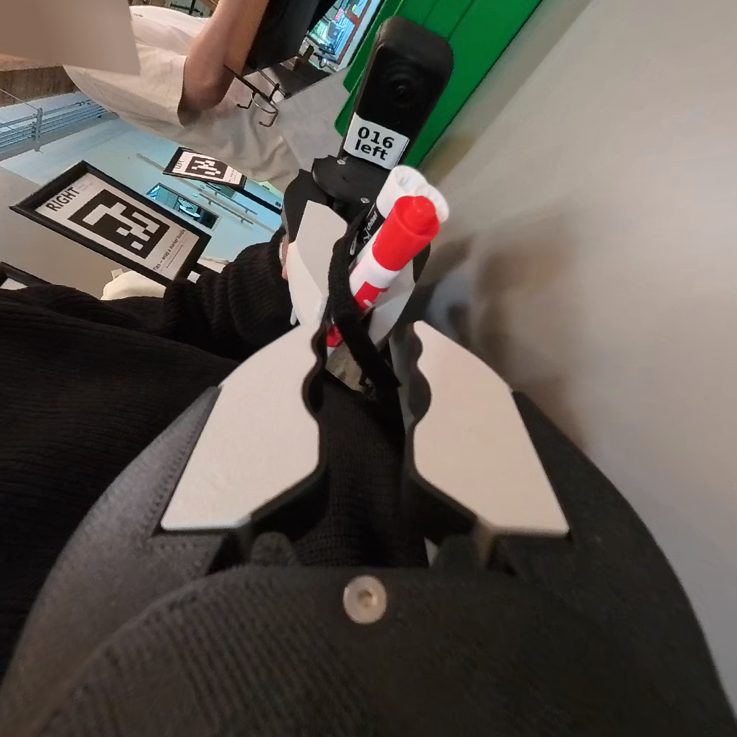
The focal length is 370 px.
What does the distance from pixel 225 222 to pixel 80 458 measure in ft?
16.88

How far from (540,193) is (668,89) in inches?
2.63

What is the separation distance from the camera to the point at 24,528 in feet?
0.64

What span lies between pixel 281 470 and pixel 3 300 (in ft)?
1.29

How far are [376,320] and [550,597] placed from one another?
141 millimetres

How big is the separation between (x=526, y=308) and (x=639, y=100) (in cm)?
11.6

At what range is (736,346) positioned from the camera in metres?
0.11

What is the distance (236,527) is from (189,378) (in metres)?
0.29

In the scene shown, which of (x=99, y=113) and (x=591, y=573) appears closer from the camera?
(x=591, y=573)

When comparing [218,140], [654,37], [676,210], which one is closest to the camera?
[676,210]

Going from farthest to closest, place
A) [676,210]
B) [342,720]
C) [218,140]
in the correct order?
[218,140], [676,210], [342,720]

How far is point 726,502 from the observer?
101 mm

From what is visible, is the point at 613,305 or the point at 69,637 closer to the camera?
the point at 69,637

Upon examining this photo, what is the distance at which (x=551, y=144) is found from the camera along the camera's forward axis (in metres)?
0.22

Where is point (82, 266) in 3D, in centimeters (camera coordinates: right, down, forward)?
(-266.2, -96.5, 335.2)

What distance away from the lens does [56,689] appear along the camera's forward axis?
0.156 ft

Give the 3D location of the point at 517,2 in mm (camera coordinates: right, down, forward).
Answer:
(129, -317, 298)

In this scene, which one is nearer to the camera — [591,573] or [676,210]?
[591,573]

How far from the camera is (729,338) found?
0.11 m

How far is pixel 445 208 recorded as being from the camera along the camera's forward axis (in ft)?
0.47

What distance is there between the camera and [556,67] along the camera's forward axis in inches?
9.62

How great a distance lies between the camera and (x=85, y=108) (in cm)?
394.2

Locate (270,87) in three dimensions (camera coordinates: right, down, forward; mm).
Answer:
(-187, -536, 663)
